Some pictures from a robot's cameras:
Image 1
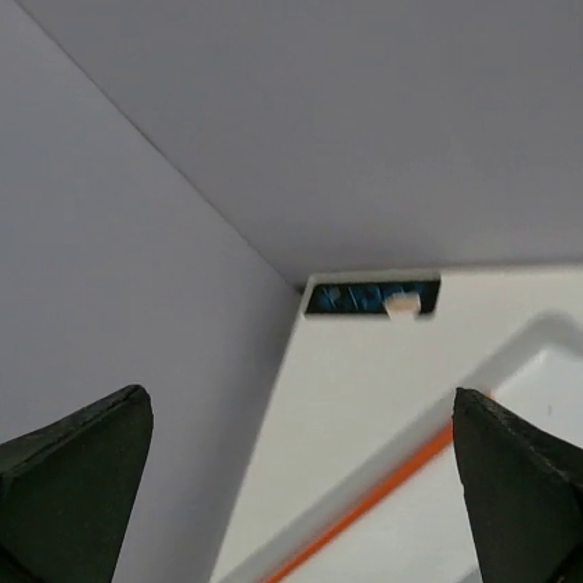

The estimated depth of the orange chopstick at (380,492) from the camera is 32.3cm.
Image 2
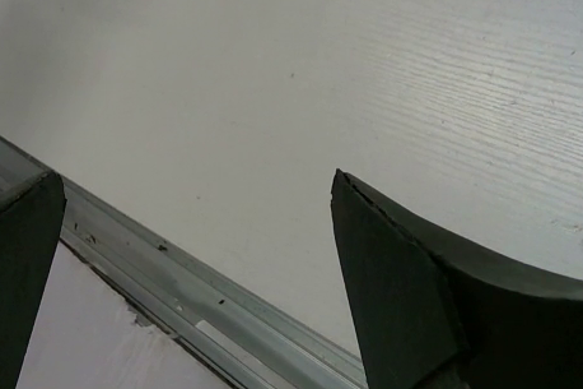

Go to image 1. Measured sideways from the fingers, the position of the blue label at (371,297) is 4.3cm to the right.
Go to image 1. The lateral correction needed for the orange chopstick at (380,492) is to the right.
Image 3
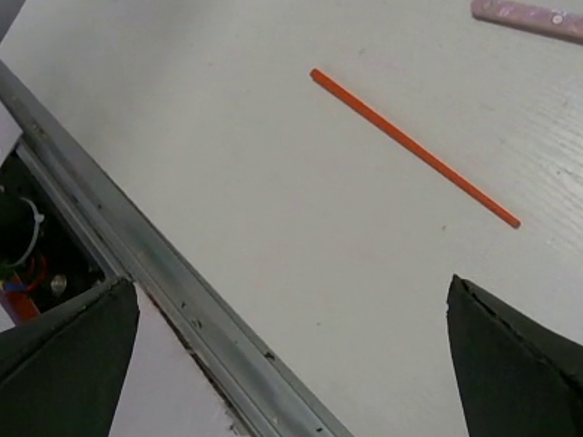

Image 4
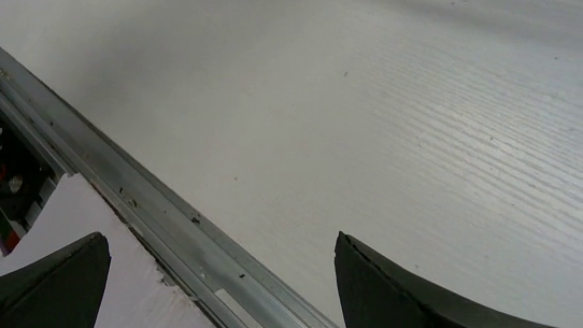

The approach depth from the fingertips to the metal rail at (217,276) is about 6.4cm.
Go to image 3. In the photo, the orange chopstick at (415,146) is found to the right of the gripper.
